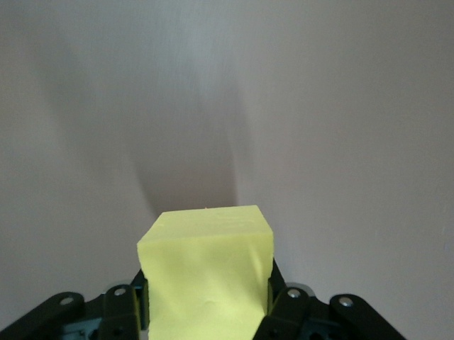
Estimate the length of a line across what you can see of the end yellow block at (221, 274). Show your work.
Physical size ≈ 5.9 cm
Endpoints: (147, 279), (270, 271)
Apparent size = √((270 - 147)² + (279 - 271)²) = 123 px
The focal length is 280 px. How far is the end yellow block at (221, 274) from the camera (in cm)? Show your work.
Depth = focal length · physical size / apparent size = 280 · 5.9 / 123 = 13.4 cm
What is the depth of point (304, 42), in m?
0.22
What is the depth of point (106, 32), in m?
0.21
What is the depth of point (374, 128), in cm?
23.3
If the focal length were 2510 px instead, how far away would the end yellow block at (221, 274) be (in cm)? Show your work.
Depth = focal length · physical size / apparent size = 2510 · 5.9 / 123 = 120.4 cm
